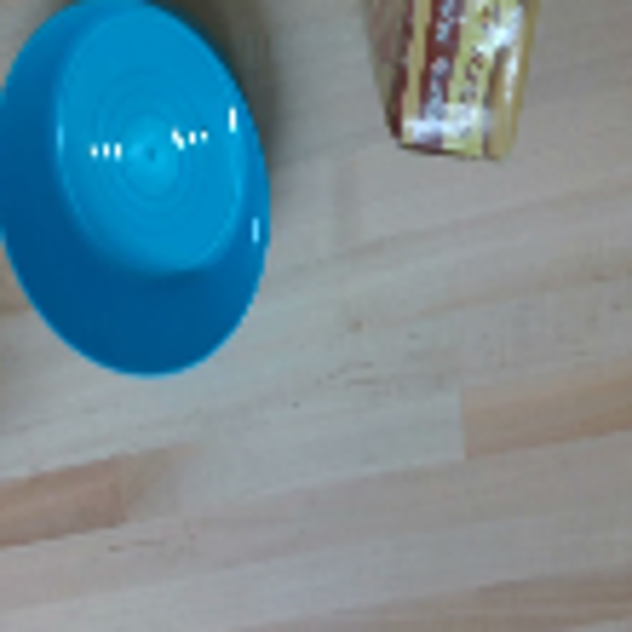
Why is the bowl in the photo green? The bowl isn't green; it's blue.
Checking: how far is the spot at 14,8 from the blue bowl at 123,186? Measure in cm. roughly 9.0 cm
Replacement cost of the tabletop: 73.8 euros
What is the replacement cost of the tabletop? 73.8 euros
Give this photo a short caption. Upside-down bowl and package on wood
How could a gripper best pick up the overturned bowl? Grip the raised base from its sides
